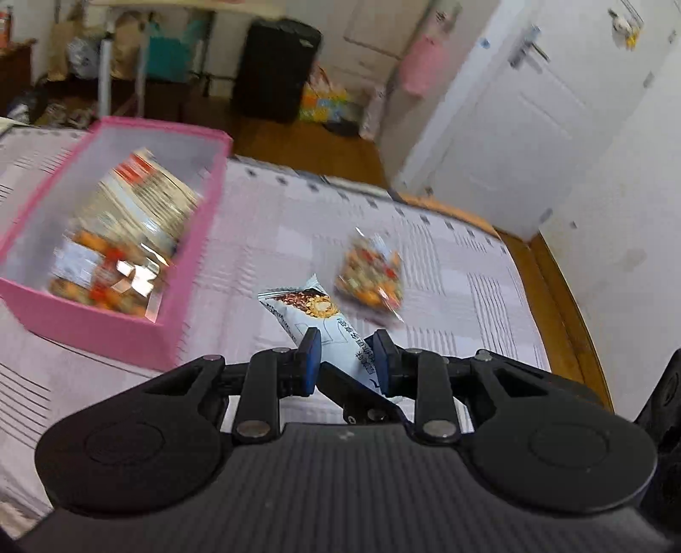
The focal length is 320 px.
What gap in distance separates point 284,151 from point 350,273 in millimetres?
1153

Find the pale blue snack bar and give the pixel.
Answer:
[306,310]

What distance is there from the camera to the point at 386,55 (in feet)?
4.940

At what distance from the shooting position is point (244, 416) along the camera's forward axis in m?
0.065

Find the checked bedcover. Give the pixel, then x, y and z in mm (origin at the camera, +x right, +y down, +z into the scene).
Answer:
[468, 289], at (208, 43, 509)

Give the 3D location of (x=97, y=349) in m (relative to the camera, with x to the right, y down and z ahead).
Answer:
(-0.244, 0.085, 0.235)

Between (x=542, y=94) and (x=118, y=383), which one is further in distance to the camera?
(x=542, y=94)

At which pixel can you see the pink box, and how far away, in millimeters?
[127, 336], 211 millimeters

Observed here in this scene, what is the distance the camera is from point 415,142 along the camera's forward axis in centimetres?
132.7

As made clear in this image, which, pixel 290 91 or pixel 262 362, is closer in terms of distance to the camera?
pixel 262 362

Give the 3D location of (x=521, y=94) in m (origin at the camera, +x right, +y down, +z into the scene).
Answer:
(0.756, -0.726, 1.071)

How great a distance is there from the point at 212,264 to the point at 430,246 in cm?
36.0

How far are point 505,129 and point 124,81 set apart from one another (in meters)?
1.785

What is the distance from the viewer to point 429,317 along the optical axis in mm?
438

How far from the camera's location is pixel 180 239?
32.0 cm

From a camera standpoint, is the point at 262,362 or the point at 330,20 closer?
the point at 262,362

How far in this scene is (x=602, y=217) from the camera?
1243mm

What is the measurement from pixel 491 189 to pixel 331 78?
1065 mm

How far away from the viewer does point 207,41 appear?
1.150m

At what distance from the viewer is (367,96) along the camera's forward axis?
66.12 inches
